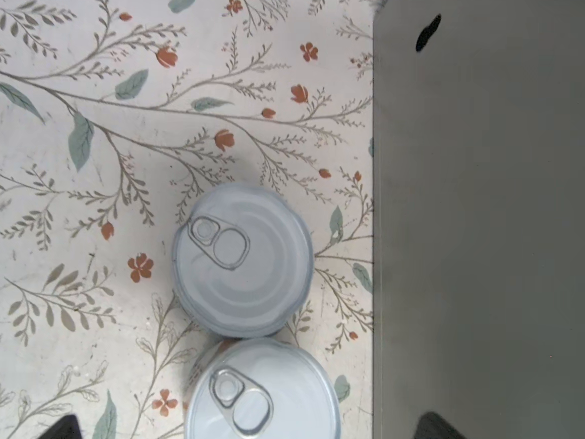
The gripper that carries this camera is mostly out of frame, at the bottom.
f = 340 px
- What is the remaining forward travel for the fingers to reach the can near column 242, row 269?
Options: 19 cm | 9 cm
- 9 cm
